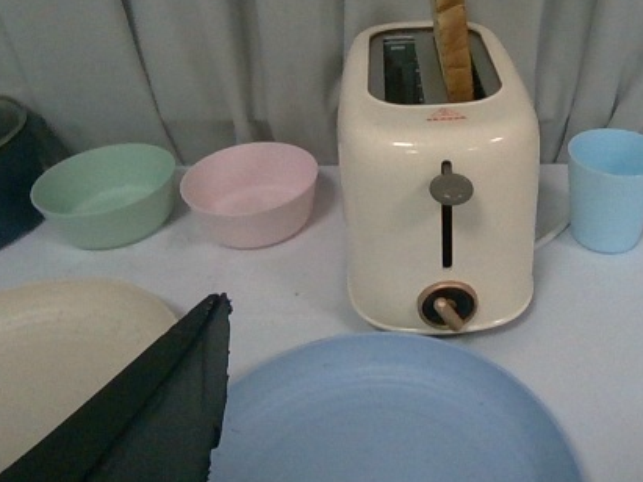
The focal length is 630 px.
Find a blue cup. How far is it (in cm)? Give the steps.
Position in the image: (615, 196)
Edges: (617, 130), (617, 252)
Size in the image = 252 − 130 = 122 px
Actual size ≈ 10.2 cm
Depth = focal length × actual size ÷ size in the image = 630 × 10.2 ÷ 122 = 52.7 cm
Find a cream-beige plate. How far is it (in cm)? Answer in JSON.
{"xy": [3, 365], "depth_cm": 41.8}
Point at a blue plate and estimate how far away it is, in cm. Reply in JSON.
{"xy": [371, 428], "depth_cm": 36.9}
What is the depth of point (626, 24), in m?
0.532
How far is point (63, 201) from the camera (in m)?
0.557
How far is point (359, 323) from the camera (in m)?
0.453
